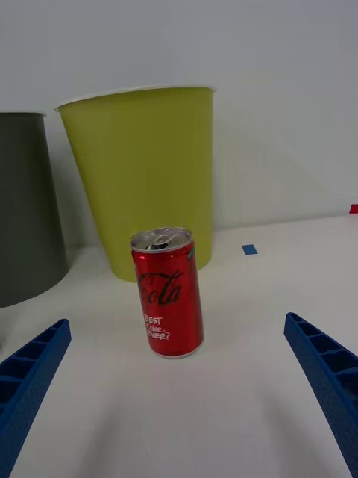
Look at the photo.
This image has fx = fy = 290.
Input: Planning a pinch grasp on the red can: how wide is it (centimeters)? Round it. Format: JSON
Output: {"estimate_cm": 5}
Input: Is the red can nearer the camera than the gray bin at pixel [24, 210], or is it the reverse? Format: JSON
Output: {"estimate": "red can"}
Input: Please tell me how long the red can is. Report lengths in centimeters. Round it. Format: JSON
Output: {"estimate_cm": 11}
Input: the depth at the light green bin at pixel [142, 177] (centimeters)? Round it. Format: JSON
Output: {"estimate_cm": 33}
